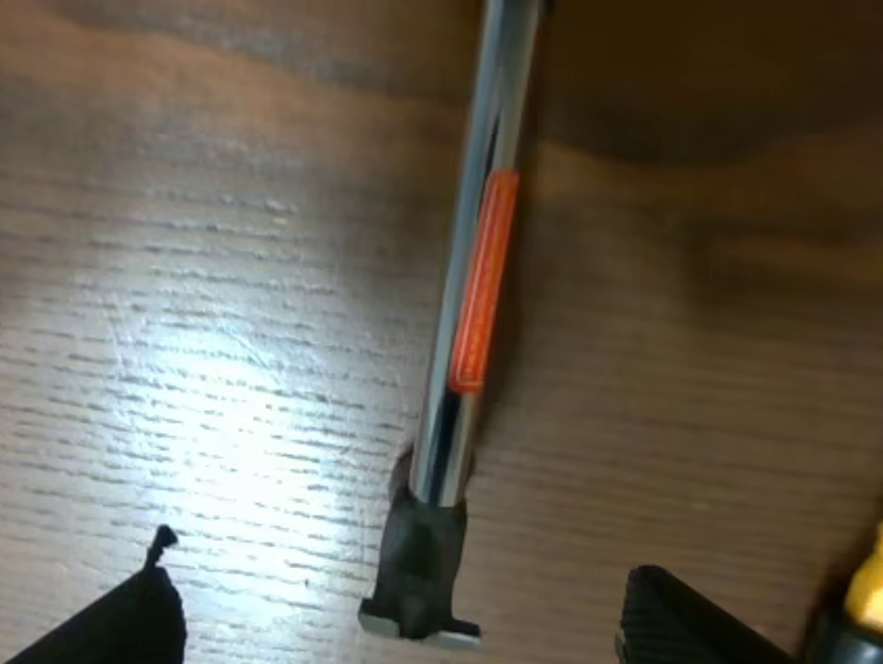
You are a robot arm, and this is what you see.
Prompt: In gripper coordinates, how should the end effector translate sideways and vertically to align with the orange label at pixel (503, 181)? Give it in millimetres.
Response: right 16 millimetres, then up 55 millimetres

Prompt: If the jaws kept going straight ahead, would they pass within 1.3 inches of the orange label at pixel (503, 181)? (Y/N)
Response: N

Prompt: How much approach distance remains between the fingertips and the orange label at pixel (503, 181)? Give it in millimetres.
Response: 33 millimetres

